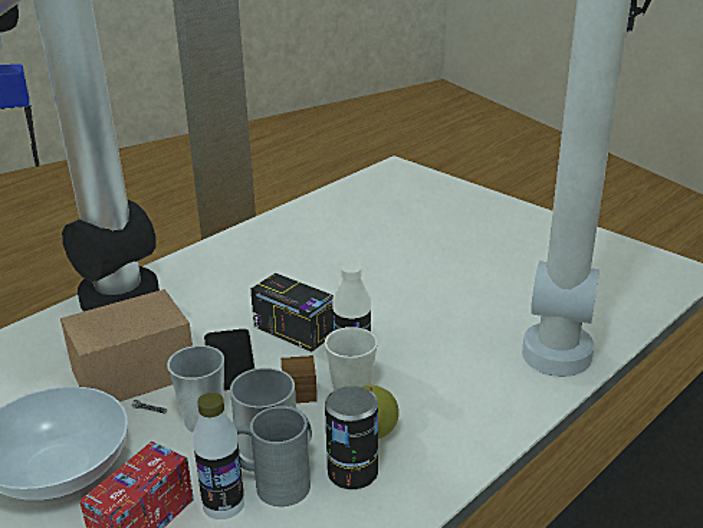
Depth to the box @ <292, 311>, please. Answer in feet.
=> 4 ft.
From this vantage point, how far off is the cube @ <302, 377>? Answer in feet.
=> 4 ft.
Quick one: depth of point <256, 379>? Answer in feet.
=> 4 ft.
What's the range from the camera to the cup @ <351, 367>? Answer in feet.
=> 4 ft.
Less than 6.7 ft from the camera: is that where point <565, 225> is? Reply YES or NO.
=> YES.
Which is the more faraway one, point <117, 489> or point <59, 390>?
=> Point <59, 390>.
